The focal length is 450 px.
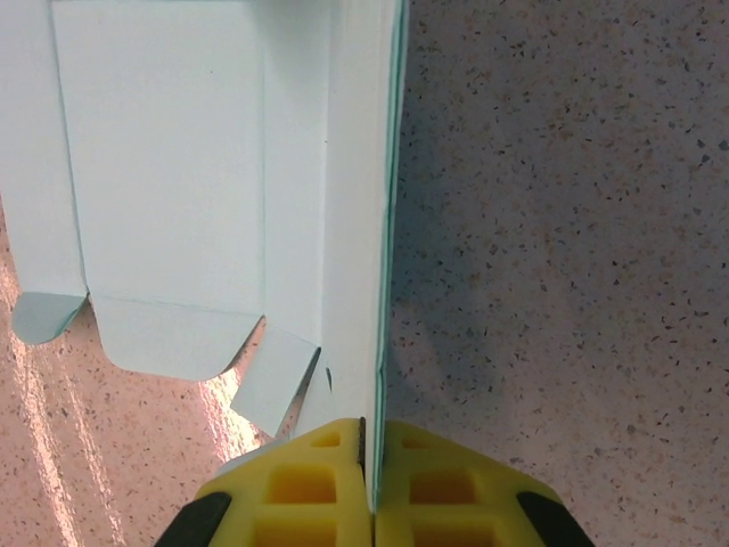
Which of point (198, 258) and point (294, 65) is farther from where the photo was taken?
point (198, 258)

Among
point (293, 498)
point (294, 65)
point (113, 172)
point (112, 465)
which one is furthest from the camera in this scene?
point (112, 465)

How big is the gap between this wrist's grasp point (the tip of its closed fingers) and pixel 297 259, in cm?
12.7

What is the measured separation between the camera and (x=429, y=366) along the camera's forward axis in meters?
0.212

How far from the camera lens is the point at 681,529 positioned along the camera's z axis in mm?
195

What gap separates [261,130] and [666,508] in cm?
24.8

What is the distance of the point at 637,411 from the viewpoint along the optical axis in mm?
197

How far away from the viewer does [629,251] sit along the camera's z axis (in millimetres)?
197

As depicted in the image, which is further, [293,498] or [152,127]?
[152,127]

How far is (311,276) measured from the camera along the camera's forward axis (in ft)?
0.679

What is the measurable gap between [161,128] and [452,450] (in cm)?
19.9

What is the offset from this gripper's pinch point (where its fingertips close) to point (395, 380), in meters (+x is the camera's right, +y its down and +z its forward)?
(0.013, 0.014, 0.121)

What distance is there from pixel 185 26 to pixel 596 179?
0.196 m

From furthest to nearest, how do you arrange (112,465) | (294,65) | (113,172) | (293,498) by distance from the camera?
(112,465), (113,172), (294,65), (293,498)

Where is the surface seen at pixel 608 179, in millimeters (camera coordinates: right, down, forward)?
(108, -44, 197)

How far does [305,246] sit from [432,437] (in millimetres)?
138

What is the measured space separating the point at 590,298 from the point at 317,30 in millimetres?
170

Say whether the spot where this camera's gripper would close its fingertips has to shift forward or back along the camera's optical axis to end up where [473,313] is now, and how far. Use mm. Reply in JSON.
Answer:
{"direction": "forward", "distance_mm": 115}

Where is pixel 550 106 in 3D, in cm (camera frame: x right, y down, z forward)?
(8.4, -7.8, 20.1)

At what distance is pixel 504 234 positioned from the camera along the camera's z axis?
0.205 metres

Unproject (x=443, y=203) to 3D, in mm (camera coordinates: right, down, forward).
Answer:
(36, -35, 209)

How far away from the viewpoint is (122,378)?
0.236 metres

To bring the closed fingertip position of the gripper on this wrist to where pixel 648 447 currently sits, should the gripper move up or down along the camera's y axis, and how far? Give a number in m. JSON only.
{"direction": "down", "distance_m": 0.041}

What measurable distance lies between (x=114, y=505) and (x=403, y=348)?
7.02 inches

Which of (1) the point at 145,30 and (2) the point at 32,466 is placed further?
(2) the point at 32,466

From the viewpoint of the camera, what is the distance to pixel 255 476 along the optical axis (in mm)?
67

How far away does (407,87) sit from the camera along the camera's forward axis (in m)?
0.211
